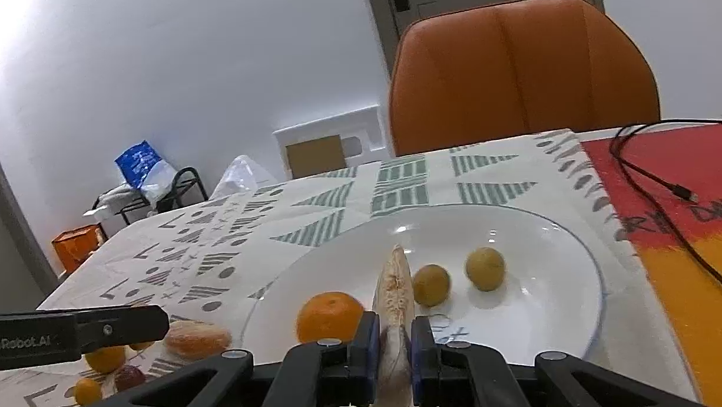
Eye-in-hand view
Input: A vertical partition drawn in the image halfway between the small yellow-green fruit at pixel [486, 269] and the small orange fruit at pixel [103, 364] splits the picture in two. Which part holds the small orange fruit at pixel [103, 364]: left or right?
Output: Left.
Input: If I stand where the camera is, which way do I move my hand to go from the small orange fruit at pixel [103, 364] to the small yellow-green fruit at pixel [486, 269], right or left?
Output: Right.
Input: Turn the image a quarter turn counterclockwise. Which of the small orange fruit at pixel [103, 364] or the small yellow-green fruit at pixel [486, 269] would then be further left?
Output: The small yellow-green fruit.
Input: Moving your eyes downward from the top of the picture, which do you hit first: the small orange fruit at pixel [103, 364] or the small yellow-green fruit at pixel [486, 269]?
Output: The small yellow-green fruit.
